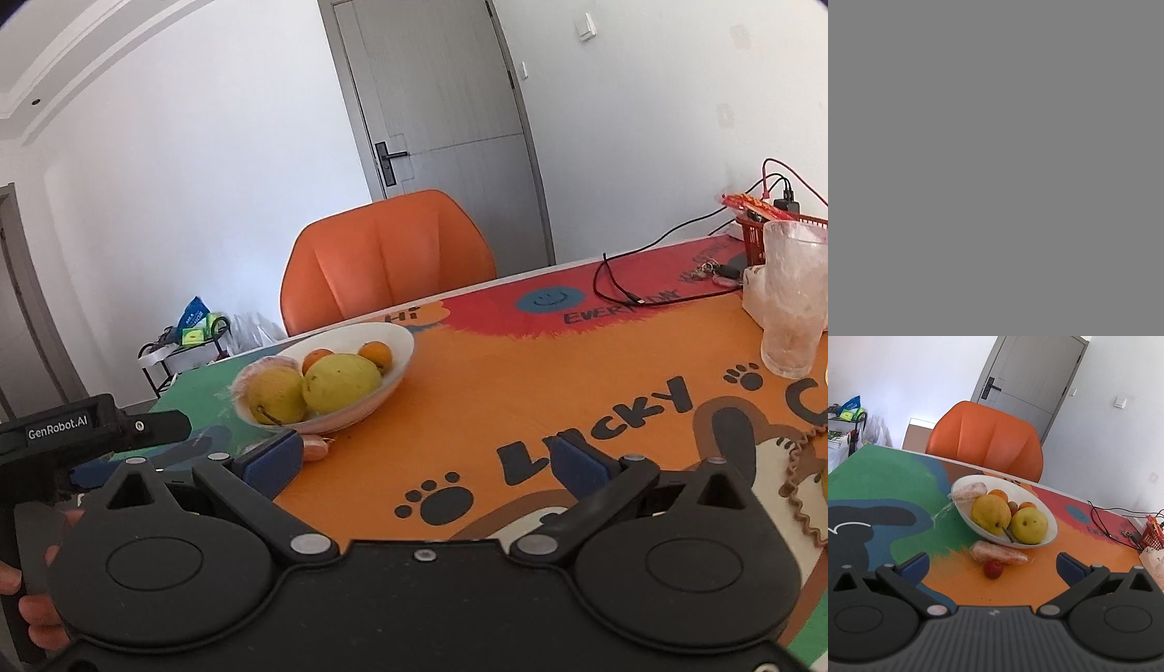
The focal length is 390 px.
* **the wrapped fruit at pixel (316, 448) distance from the spot at (463, 258):** 57.4 cm
* **the spot at (271, 45) to the spot at (462, 305) dist:** 193.3 cm
* **depth at the wrapped fruit at pixel (316, 448):** 30.0 cm
* **lens-to-spot at (271, 45) distance:** 144.7 cm
* **distance between the spot at (110, 312) and the spot at (477, 347):** 261.5 cm
* **range the spot at (626, 171) to the spot at (381, 483):** 123.2 cm
* **distance camera to the spot at (463, 258):** 78.3 cm
* **the spot at (462, 305) depth:** 55.8 cm
